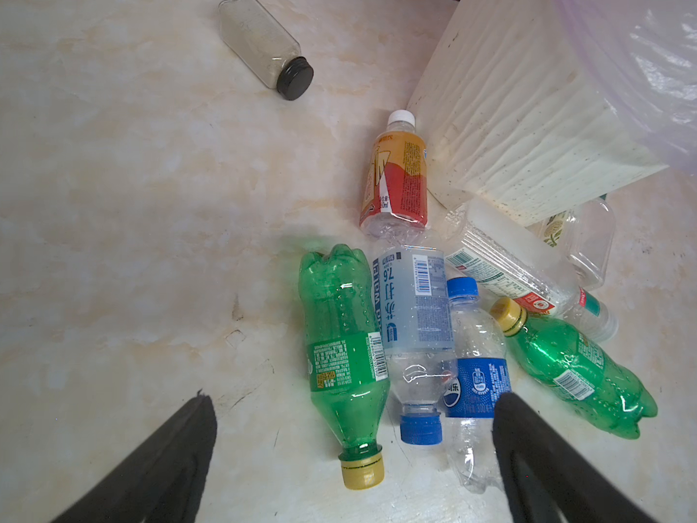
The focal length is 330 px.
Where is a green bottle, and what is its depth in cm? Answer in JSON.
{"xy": [347, 368], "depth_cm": 22.5}
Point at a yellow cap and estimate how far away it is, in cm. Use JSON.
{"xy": [363, 473], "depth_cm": 22.0}
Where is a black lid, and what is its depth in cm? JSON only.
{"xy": [295, 77], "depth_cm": 33.6}
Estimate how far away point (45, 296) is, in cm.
23.7
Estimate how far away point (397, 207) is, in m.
0.29
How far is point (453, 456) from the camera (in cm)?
25.5
